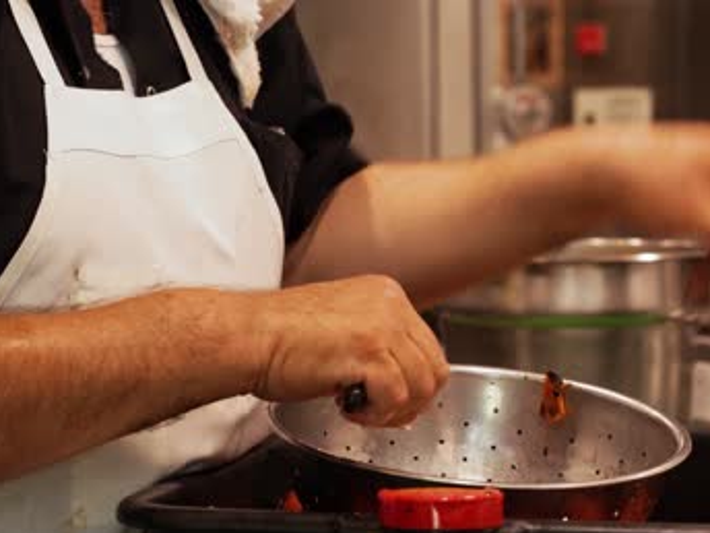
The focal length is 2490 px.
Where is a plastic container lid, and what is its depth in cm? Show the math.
Pixel: (442, 509)
Edges: (380, 509), (504, 509)
Size in pixels = 504 - 380 = 124 px
True size ≈ 7.8 cm
Depth = focal length × true size / size in pixels = 2490 × 7.8 / 124 = 156.6 cm
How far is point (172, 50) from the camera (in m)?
1.98
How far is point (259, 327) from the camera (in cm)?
171.7
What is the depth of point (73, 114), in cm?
181.9
